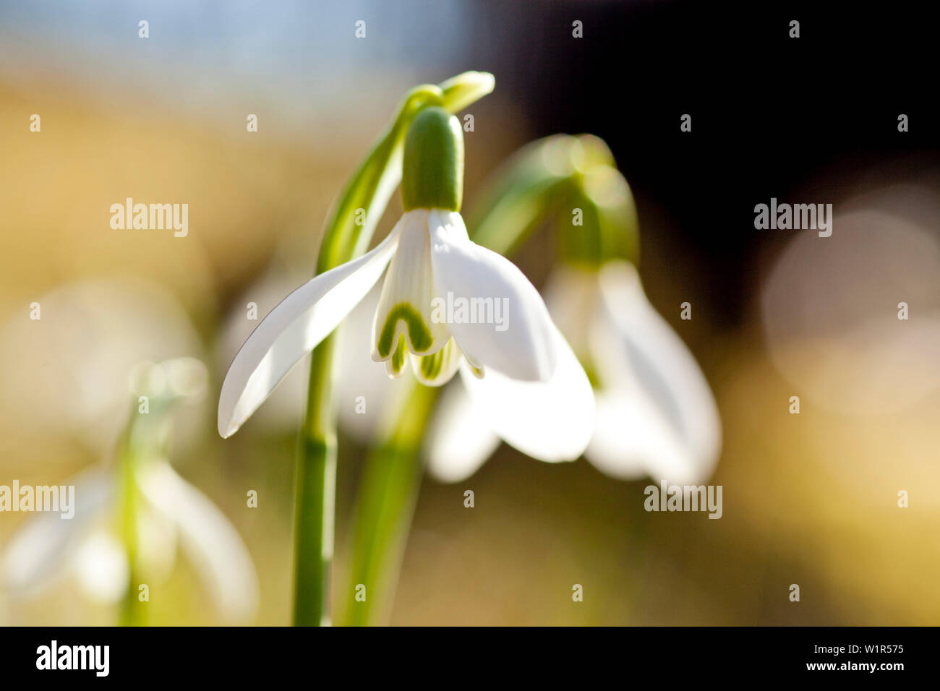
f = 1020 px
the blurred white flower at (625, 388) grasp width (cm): 2.9
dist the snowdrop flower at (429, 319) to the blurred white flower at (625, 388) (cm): 3.6
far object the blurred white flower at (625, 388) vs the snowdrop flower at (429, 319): blurred white flower
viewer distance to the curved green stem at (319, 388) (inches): 3.1
